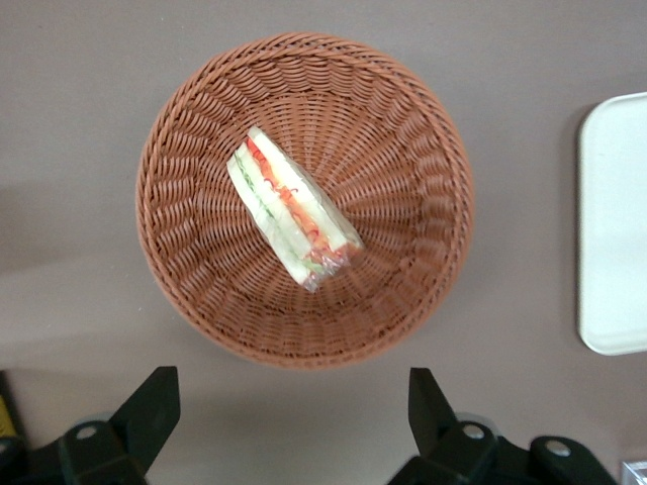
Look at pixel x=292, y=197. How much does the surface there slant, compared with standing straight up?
47°.
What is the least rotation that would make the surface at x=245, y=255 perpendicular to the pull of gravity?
6°.
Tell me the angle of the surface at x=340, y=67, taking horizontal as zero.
69°.
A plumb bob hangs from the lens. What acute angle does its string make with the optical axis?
13°.
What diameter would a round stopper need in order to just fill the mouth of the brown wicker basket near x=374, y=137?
273 millimeters.
